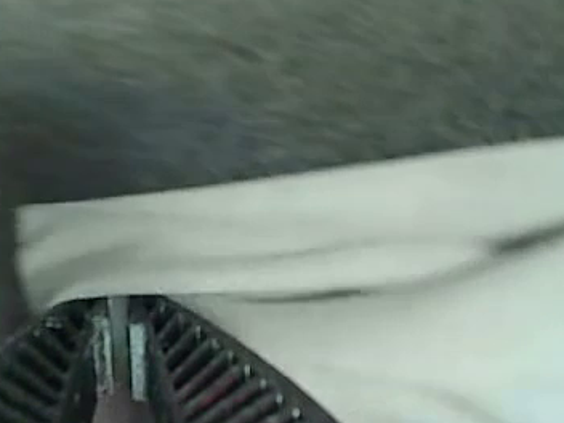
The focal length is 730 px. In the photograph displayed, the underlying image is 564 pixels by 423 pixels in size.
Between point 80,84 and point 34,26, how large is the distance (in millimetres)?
12

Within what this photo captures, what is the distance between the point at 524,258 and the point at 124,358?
0.09m

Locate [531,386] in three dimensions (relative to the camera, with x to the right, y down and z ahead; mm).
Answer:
(53, 38, 166)

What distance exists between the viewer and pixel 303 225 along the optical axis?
14.3 cm

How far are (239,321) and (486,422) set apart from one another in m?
0.06

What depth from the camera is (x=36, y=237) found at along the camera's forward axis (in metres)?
0.13

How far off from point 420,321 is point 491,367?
19 mm

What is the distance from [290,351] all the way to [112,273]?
0.137 ft

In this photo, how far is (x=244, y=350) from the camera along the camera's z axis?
11.1 cm

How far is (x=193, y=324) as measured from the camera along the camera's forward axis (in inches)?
4.64

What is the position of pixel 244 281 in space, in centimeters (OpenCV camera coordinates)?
(-0.7, 1.3, 14.1)

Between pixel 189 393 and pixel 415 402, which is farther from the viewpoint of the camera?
pixel 415 402

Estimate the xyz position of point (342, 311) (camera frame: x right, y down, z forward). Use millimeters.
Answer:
(12, 21, 156)

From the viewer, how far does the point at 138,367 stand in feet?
0.40

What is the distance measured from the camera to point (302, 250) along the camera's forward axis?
0.14 meters

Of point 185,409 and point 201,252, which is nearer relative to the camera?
point 185,409

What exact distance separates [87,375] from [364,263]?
2.39 inches

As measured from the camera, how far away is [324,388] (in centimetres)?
15.5

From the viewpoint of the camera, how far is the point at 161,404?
0.11 m

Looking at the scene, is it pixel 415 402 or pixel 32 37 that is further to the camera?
pixel 415 402

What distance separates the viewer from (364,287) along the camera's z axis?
0.15 m
